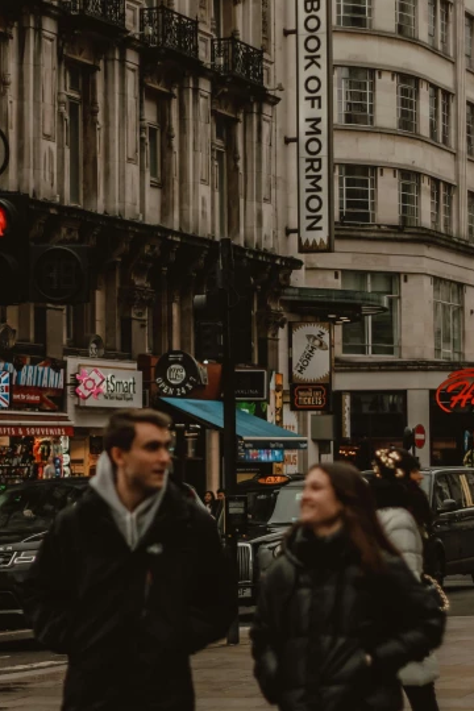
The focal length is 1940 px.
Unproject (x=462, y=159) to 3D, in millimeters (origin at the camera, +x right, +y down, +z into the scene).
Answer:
(7257, -6283, 62384)

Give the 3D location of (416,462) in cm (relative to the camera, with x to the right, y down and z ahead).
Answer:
(97, 58, 1051)

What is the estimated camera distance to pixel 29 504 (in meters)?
22.4

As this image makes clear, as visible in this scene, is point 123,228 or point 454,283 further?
point 454,283

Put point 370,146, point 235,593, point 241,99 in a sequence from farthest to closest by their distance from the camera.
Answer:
point 370,146 → point 241,99 → point 235,593

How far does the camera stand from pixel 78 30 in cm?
3710

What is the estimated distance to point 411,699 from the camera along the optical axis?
9.91 metres

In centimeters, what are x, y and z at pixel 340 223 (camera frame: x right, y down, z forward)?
(305, -391, 5732)

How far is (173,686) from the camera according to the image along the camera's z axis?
634cm

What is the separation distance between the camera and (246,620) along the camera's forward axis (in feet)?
77.2

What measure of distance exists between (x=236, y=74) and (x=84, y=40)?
20.9ft

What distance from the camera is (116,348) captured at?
3896 centimetres

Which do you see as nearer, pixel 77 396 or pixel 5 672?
pixel 5 672

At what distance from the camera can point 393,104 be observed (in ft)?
191

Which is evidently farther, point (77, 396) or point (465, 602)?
point (77, 396)

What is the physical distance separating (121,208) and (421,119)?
74.9 feet

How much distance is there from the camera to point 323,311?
49283 mm

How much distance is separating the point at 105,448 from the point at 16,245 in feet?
19.4

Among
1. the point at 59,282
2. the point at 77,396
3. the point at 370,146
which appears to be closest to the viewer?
the point at 59,282

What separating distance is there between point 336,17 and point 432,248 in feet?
25.1

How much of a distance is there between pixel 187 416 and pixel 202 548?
32.4m

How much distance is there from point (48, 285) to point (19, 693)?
396 centimetres

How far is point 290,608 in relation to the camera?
6.36 meters
